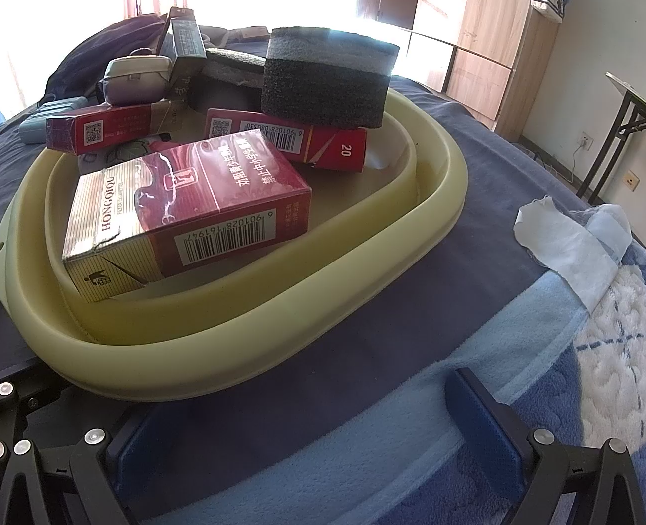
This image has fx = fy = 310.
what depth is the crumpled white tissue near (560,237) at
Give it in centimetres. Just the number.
19.1

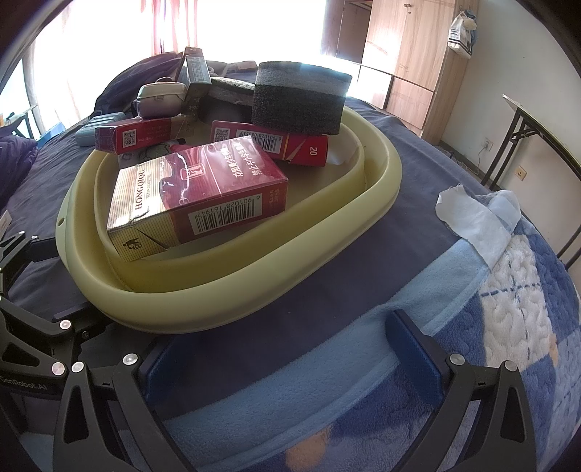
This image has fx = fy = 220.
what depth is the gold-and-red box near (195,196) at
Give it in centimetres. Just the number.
10.6

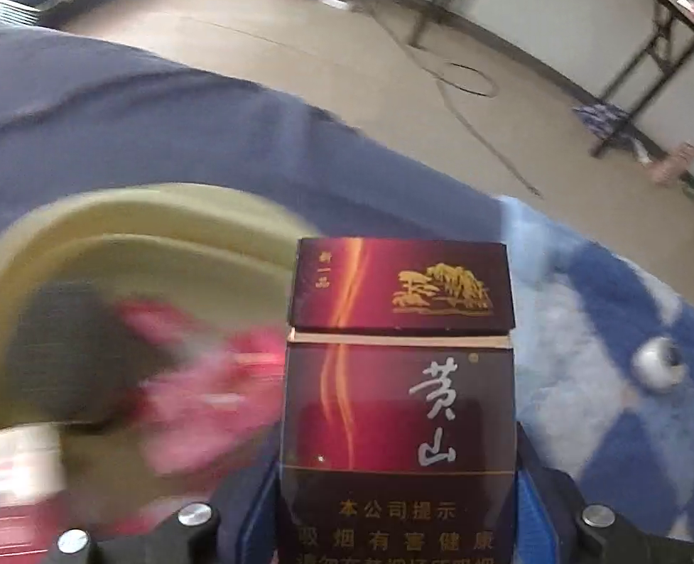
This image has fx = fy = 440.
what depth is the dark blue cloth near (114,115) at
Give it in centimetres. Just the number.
28.5

